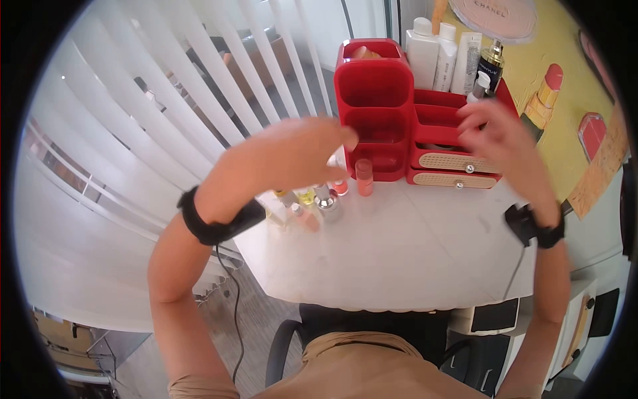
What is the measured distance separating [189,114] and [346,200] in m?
0.543

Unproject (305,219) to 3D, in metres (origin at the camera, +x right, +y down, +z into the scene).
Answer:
(-0.039, 0.019, 0.370)

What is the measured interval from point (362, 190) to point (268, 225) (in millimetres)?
217

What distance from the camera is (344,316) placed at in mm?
525

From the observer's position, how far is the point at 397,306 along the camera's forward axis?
359mm

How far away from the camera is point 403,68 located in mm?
235

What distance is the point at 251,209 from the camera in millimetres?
224

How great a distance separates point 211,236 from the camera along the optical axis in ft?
0.595

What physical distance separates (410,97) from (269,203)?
0.348 m

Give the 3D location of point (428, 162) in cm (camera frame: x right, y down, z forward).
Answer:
(17.6, -8.2, 31.5)

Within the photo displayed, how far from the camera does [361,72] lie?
25.4 centimetres

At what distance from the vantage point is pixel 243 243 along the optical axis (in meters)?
0.440

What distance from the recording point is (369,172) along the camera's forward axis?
35.5 centimetres

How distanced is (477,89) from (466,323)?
0.590 meters

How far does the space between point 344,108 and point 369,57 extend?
10.2 cm

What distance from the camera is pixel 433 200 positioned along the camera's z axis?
388mm

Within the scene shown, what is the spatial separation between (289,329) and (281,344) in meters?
0.051

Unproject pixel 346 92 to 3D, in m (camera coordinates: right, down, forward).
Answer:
(0.032, -0.186, 0.285)
